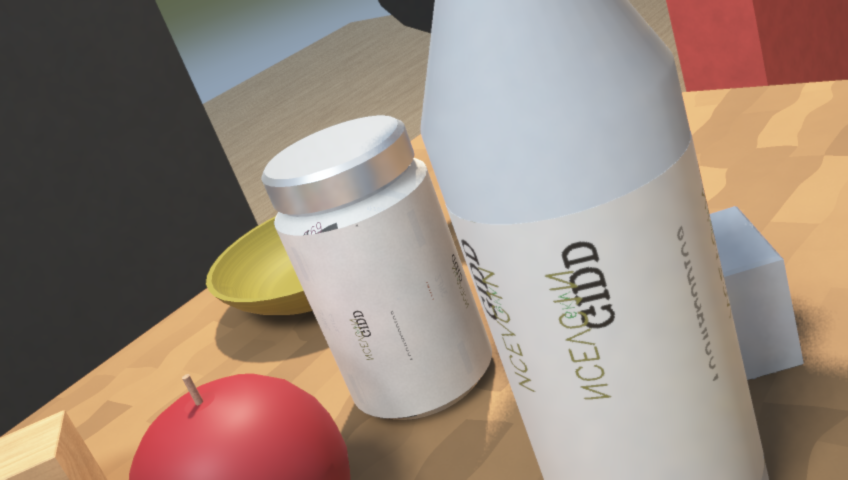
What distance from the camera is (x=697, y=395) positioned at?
21.7 centimetres

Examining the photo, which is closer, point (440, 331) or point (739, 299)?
point (739, 299)

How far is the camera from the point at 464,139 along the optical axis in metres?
0.195

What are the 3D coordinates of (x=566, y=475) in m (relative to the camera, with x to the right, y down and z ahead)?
(0.038, 0.062, 0.236)

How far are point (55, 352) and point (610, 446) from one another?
2.378ft

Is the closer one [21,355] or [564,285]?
[564,285]

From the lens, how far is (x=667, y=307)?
20.6 cm

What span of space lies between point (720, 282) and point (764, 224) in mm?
185

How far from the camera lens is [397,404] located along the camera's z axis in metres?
0.338

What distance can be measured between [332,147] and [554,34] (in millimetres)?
150

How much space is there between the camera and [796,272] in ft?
1.146

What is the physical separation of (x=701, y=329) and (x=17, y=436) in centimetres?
27.6

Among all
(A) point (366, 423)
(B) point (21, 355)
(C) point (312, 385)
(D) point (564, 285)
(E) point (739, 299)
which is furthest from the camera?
(B) point (21, 355)

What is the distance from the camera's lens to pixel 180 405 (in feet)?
0.926

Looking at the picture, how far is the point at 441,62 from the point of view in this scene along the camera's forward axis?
199 millimetres

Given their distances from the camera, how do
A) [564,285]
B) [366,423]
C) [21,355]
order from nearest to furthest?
[564,285], [366,423], [21,355]

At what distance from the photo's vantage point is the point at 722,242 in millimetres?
302

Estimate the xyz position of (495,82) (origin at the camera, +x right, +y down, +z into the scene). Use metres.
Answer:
(0.015, -0.033, 0.189)

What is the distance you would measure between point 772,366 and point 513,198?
0.151 metres

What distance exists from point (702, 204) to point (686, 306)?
0.081ft

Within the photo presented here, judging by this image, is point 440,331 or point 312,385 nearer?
point 440,331

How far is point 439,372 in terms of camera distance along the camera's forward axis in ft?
1.096

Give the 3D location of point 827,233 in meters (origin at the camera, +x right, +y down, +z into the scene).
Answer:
(0.166, -0.003, 0.367)
